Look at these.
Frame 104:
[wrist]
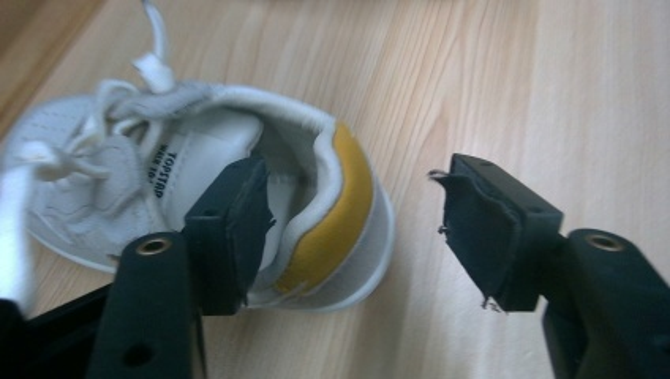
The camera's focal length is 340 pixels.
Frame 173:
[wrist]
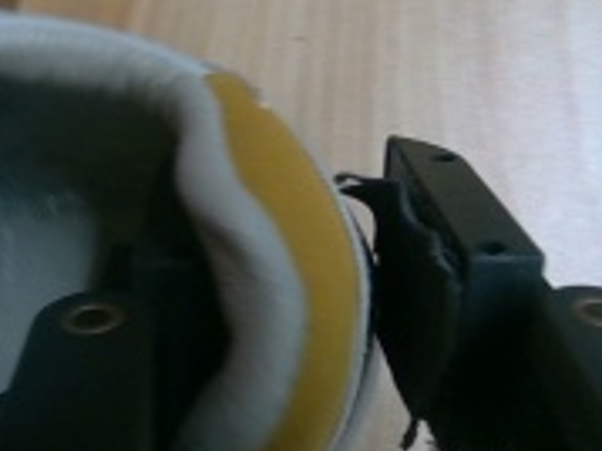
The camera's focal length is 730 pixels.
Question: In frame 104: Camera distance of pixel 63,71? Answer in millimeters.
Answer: Close to 194mm.

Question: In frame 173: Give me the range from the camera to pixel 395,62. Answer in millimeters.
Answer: I'd estimate 154mm.

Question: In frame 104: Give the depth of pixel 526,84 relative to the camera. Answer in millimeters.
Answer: Roughly 171mm.

